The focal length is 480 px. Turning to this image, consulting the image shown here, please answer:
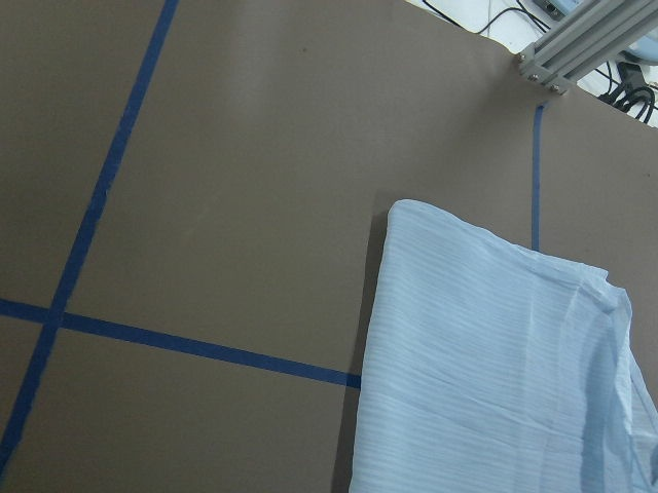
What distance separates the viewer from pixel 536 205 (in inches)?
19.92

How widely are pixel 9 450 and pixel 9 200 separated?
15.6cm

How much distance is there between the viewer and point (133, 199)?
34.6cm

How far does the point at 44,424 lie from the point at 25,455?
0.019 m

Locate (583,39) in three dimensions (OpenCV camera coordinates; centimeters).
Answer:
(26.1, -21.6, 48.9)

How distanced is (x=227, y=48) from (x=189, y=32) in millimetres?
33

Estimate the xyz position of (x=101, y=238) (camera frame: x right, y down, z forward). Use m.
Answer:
(-0.157, -0.007, 0.330)

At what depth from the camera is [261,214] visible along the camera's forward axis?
1.253 feet

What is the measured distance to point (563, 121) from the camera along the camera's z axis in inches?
22.11

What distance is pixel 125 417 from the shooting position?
1.005ft

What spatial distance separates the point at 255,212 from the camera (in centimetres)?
38.0

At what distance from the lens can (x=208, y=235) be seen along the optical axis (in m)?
0.360

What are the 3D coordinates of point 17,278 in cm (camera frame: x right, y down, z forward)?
(-19.9, 1.9, 30.4)

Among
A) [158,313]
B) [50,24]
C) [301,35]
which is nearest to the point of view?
[158,313]

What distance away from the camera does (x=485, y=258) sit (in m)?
0.455

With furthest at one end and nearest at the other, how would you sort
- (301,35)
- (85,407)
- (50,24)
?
(301,35) → (50,24) → (85,407)

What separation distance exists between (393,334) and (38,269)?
10.33 inches

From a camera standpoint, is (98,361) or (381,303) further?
(381,303)

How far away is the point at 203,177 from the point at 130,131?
0.062 meters

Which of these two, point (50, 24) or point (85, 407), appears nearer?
point (85, 407)

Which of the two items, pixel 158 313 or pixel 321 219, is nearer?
pixel 158 313

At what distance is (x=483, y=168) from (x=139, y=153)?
329 millimetres

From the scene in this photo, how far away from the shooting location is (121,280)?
0.328m
